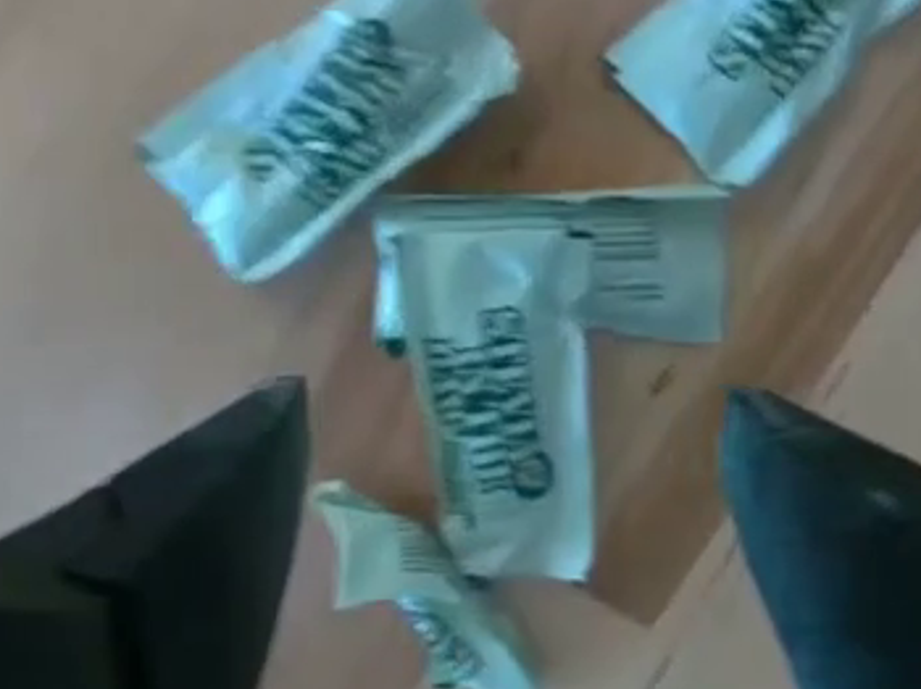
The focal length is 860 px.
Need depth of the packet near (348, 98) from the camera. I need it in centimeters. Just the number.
14
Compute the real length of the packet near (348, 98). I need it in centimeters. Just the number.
6
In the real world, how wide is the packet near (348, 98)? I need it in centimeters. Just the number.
3
